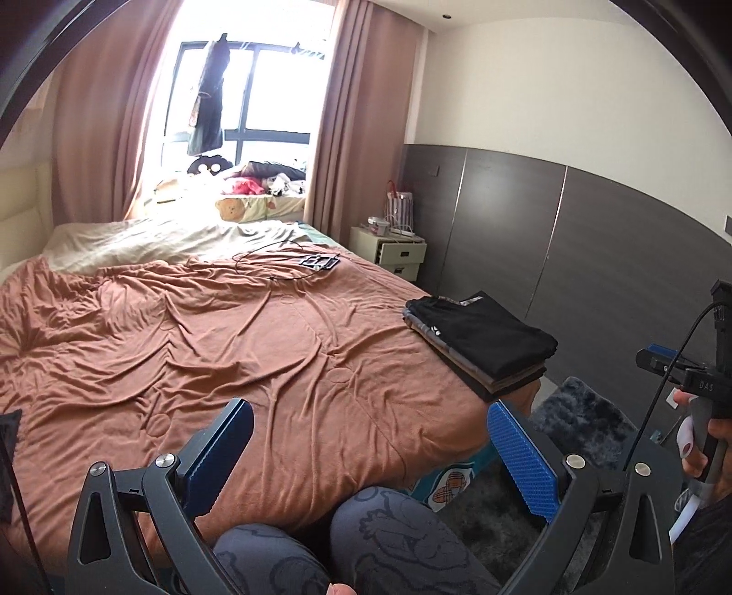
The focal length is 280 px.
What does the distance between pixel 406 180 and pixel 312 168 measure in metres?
0.785

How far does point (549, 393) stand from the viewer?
1237mm

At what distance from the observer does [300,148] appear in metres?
2.363

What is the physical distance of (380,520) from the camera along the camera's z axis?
0.273 meters

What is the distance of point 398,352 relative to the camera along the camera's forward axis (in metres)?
0.657

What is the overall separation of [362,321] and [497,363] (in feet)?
1.265

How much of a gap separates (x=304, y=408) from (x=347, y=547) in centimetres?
25.2

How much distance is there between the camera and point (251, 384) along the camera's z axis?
488mm

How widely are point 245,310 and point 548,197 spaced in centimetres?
152.6

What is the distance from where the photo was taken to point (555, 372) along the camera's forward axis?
1.306 meters

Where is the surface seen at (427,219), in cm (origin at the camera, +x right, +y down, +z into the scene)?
(44.5, -72.4, 195.7)

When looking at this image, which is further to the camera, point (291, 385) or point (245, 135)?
point (245, 135)

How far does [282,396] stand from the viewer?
18.82 inches

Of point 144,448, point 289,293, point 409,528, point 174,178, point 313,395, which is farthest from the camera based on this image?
point 174,178

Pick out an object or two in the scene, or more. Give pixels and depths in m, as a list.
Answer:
- bed cover [206, 348]: 0.564 m

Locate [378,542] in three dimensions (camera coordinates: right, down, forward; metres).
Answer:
(0.012, 0.255, 0.247)

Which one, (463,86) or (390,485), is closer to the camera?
(390,485)

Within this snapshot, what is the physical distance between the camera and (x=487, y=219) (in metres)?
1.556
